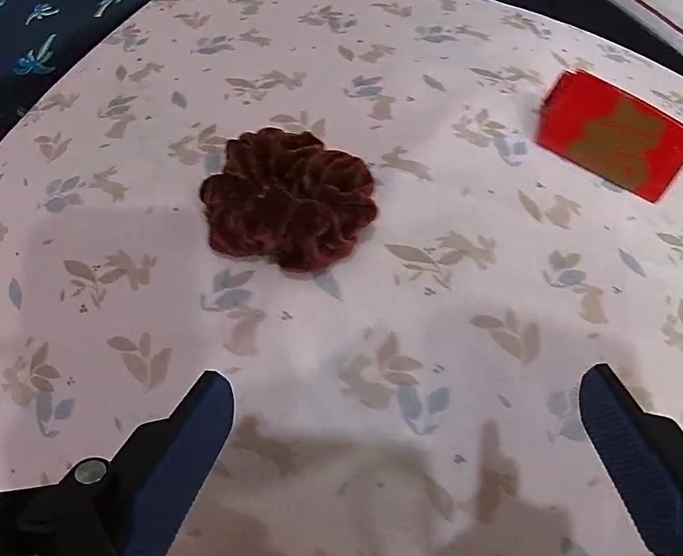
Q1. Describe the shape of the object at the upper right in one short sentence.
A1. It is a flat rectangular shape.

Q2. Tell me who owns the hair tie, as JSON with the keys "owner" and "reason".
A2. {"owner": null, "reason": "The photo can't show who owns it."}

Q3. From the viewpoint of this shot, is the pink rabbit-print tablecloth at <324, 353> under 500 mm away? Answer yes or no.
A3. Yes.

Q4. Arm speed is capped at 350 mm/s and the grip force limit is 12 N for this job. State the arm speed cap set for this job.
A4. 350 mm/s

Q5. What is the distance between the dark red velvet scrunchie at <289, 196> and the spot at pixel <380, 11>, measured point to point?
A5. About 222 mm.

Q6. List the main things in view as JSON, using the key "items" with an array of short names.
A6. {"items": ["scrunchie", "red and gold rectangular object", "patterned cloth", "gripper fingers"]}

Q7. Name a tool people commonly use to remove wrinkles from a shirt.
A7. A clothes iron

